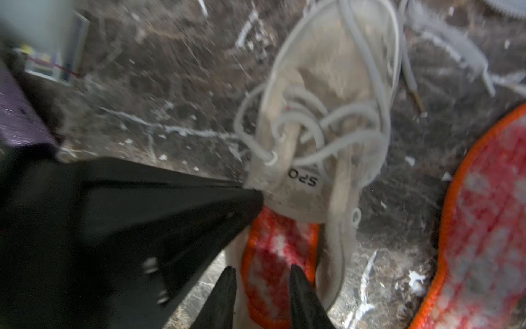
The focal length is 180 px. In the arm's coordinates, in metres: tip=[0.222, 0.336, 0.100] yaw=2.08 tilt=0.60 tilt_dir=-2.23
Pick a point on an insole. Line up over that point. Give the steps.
Insole: pixel (279, 242)
Spot straight below the gripper: (276, 248)
Error right in the image ≈ 0.001 m
Error up in the image ≈ 0.004 m
Image right, in the arm's axes = (cos(yaw), sin(yaw)) = (cos(2.08), sin(2.08)) = (-0.487, 0.873)
Image up, in the arm's axes = (-sin(yaw), cos(yaw)) = (-0.873, -0.487)
Move = error right · image right + error up · image up = 0.001 · (-0.487, 0.873) + 0.004 · (-0.873, -0.487) = (-0.004, -0.001) m
New position = tip + move = (0.222, 0.336) + (-0.004, -0.001) = (0.218, 0.335) m
Length of the move = √((-0.004)² + (-0.001)²) = 0.004 m
Lined up before moving (within 0.02 m)? 0.004 < 0.02, so yes
